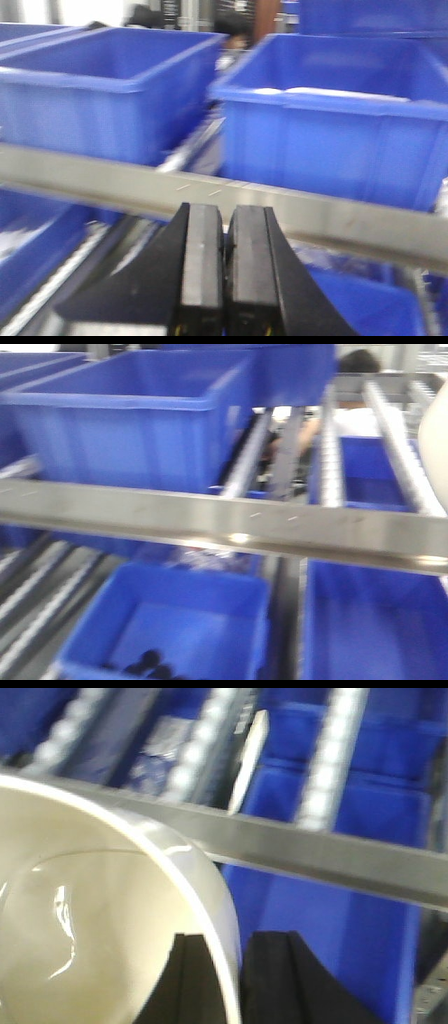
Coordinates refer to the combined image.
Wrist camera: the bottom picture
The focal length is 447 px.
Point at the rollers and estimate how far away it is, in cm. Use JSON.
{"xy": [338, 730], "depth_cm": 53.1}
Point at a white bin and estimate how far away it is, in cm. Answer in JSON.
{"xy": [64, 911], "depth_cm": 17.2}
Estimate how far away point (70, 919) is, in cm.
17.3
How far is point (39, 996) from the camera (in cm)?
16.8
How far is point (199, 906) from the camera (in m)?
0.09
